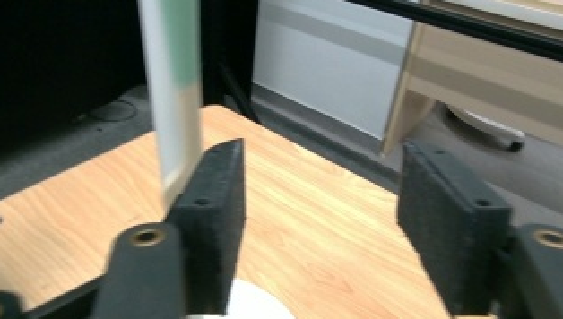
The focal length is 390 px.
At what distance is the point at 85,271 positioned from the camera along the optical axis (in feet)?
1.44

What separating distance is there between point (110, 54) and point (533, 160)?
74.04 inches

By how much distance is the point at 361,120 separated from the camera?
166.2cm

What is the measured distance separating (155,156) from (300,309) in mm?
331

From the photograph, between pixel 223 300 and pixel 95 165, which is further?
pixel 95 165

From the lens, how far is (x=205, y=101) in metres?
1.70

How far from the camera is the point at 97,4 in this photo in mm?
1469

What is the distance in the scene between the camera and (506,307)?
6.8 centimetres

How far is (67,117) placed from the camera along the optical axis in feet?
5.25

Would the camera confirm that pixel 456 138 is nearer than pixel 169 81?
No

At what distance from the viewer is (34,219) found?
1.610 feet

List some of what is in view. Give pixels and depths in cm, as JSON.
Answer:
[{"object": "utensil", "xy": [165, 56], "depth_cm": 15.6}]

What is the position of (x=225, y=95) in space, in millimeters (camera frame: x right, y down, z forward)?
(-249, -283, 1721)

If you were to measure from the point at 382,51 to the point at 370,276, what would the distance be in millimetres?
1172

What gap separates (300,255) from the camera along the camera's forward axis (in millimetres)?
473

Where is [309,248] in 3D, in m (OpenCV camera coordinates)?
(0.035, 0.109, 0.484)

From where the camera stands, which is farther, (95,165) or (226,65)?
(226,65)

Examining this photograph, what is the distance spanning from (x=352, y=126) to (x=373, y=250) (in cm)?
126.1
